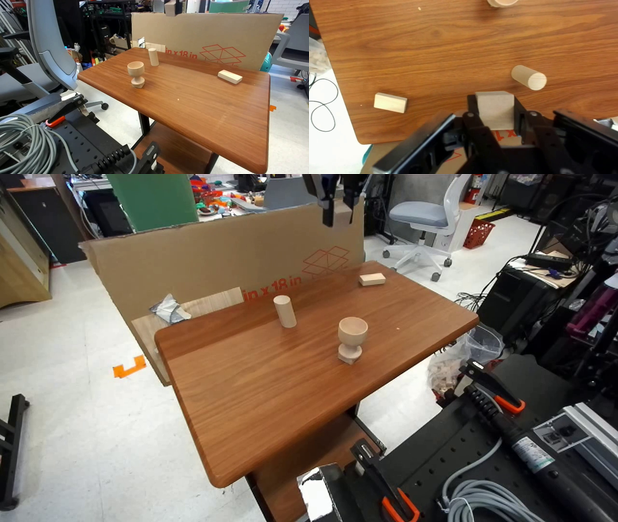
- Give the depth of the spot at pixel (413, 77) relative to the camera.
- ~36.9 centimeters
- does the flat rectangular wooden block seen at (390, 102) sit closer to the lens than the small pale wooden cube seen at (496, 111) does
- No
- How far into the scene is the cylinder seen at (528, 77), counting from the camera?
- ~30.1 centimeters
- Which is at less depth: the spot at pixel (536, 163) or the spot at pixel (334, 57)?
- The spot at pixel (536, 163)
